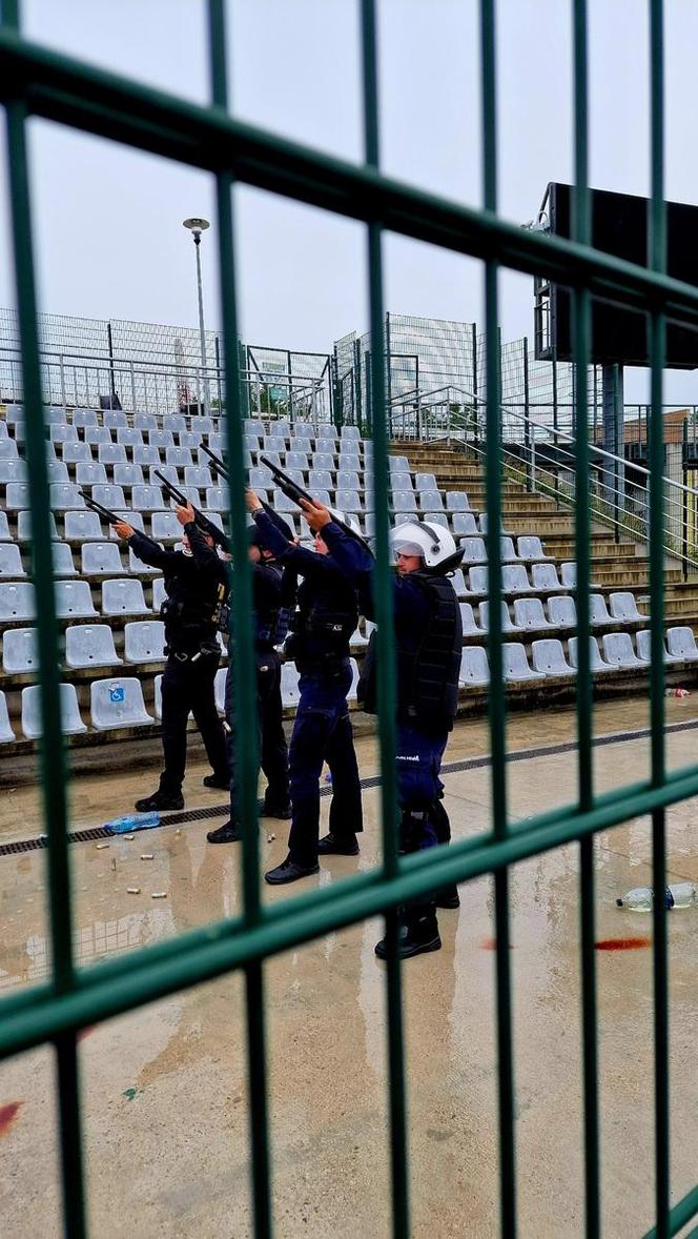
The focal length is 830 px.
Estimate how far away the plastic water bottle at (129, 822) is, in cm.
484.0
